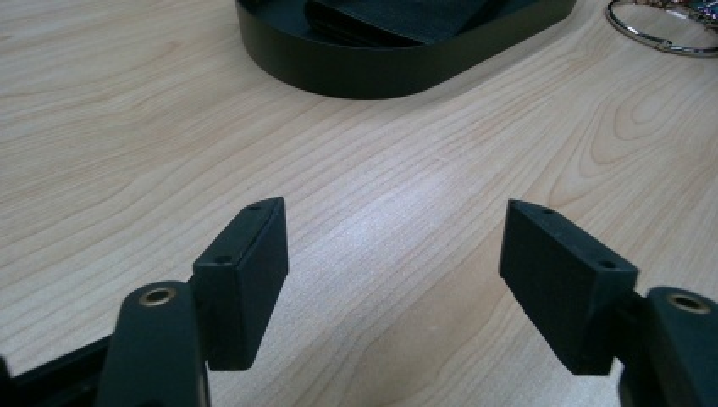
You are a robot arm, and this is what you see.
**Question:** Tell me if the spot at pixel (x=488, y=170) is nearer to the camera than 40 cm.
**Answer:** Yep

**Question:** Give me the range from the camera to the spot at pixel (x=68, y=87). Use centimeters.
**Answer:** About 19.5 cm.

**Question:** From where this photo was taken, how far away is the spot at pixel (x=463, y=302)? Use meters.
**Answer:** Close to 0.138 m.

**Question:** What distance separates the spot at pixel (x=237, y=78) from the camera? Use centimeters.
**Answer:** Its depth is about 21.0 cm.

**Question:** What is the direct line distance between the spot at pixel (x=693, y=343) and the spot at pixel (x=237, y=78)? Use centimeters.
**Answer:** It's about 21.7 cm.

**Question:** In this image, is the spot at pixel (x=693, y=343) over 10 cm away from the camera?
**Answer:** Nope

